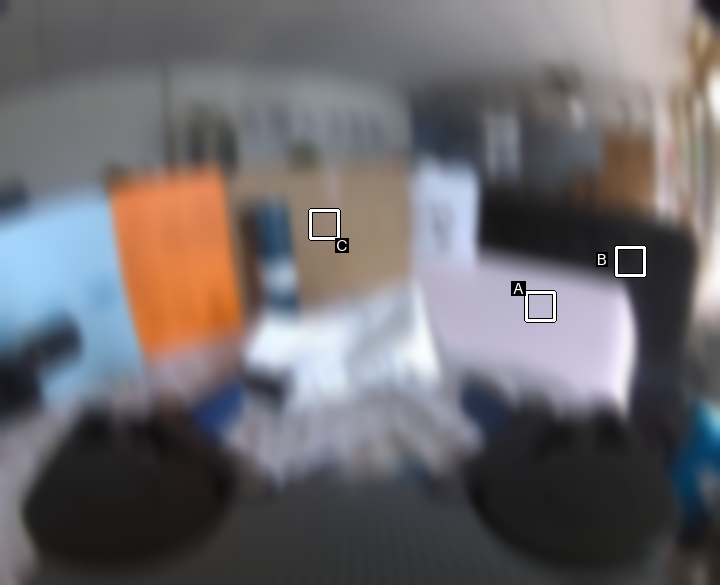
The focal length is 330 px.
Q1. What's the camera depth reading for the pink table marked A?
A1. 615 mm.

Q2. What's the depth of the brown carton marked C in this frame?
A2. 657 mm.

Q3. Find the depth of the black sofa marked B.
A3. 1195 mm.

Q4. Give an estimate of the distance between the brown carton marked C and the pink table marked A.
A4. 474 mm.

